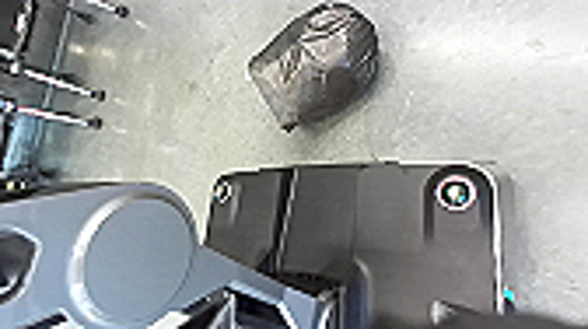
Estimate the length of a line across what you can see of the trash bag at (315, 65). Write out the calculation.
Physical span ≈ 31.5 cm
Opposite edges: (267, 96), (374, 29)
Apparent span = √((374 - 267)² + (96 - 29)²) = 126 px
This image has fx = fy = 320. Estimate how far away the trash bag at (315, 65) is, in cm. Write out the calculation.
Distance from the camera = focal length · physical span / apparent span = 320 · 31.5 / 126 = 80.0 cm
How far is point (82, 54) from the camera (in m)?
2.175
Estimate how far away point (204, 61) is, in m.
1.369
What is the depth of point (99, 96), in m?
1.851
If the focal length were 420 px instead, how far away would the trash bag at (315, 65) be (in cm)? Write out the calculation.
Distance from the camera = focal length · physical span / apparent span = 420 · 31.5 / 126 = 105.0 cm
